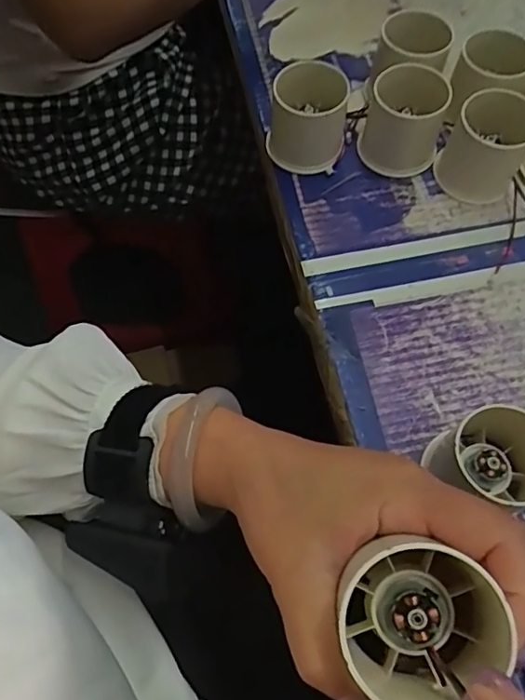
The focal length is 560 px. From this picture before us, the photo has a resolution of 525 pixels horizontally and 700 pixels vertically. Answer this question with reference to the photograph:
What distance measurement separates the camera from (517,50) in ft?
1.289

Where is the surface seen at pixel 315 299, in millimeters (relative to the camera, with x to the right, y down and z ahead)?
(34, -33, 366)

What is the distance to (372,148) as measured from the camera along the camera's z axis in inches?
15.94

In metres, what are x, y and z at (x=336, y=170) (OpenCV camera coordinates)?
(0.053, -0.129, 0.411)

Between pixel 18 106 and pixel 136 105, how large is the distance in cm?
11.8

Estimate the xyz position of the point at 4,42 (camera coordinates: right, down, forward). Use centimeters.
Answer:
(-24.6, -29.2, 53.7)

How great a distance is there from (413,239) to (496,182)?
0.071 metres

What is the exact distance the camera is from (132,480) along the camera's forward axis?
26.7 cm

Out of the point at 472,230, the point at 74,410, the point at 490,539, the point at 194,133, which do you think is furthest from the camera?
the point at 194,133

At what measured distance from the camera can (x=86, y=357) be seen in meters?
0.285

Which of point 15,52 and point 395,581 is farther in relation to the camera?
point 15,52

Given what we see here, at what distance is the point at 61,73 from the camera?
56.4 centimetres

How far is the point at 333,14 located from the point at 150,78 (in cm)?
21.7

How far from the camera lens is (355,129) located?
16.67 inches

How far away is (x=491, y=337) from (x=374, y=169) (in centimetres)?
14.9

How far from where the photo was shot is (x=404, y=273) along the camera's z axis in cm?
37.3

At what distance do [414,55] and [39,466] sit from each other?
0.363 meters

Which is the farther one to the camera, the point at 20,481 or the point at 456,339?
the point at 456,339

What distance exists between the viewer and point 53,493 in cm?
28.1

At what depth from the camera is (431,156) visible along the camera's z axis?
1.346 feet

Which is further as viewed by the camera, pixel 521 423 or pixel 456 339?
pixel 456 339

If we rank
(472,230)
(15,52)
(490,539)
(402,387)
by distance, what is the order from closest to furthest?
(490,539) → (402,387) → (472,230) → (15,52)

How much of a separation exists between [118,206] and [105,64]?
14.3 cm
